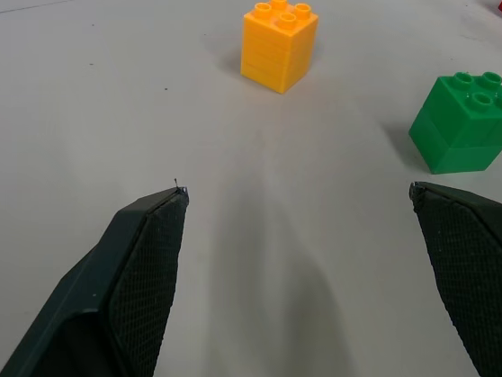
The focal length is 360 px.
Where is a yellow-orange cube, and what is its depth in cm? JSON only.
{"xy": [278, 42], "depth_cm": 18.9}
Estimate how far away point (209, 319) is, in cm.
12.8
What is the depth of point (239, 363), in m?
0.12
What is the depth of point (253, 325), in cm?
12.8
